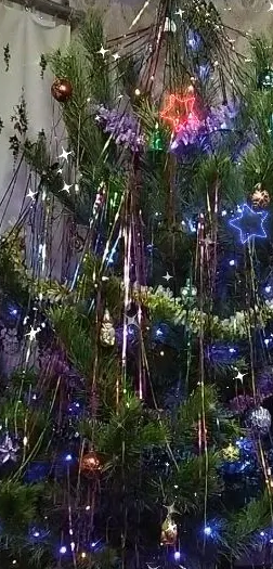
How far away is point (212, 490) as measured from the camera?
5.31ft

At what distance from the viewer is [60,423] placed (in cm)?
175

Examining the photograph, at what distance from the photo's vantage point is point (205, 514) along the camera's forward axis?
1666 millimetres

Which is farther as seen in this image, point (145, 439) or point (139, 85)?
point (139, 85)

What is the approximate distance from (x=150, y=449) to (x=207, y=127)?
678 millimetres

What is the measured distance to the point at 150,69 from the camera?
1.92 m

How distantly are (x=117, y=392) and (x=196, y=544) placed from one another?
367 mm

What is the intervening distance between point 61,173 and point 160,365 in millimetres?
521

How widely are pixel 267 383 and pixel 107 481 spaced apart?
15.4 inches

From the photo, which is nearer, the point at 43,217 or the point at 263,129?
the point at 263,129

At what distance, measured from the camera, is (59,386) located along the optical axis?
1757mm

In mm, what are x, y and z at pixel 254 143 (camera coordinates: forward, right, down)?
(1850, 246, -294)

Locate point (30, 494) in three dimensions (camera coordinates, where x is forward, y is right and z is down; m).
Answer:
(1.56, -0.19, 0.38)

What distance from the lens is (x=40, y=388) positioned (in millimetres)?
1786

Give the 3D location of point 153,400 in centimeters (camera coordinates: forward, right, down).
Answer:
(174, 3, 23)

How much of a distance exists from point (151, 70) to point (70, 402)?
2.41ft

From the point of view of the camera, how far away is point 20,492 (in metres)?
1.53

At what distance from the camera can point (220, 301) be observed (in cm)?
184

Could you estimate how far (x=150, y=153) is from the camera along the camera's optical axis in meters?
1.83

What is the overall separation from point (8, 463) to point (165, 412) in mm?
330
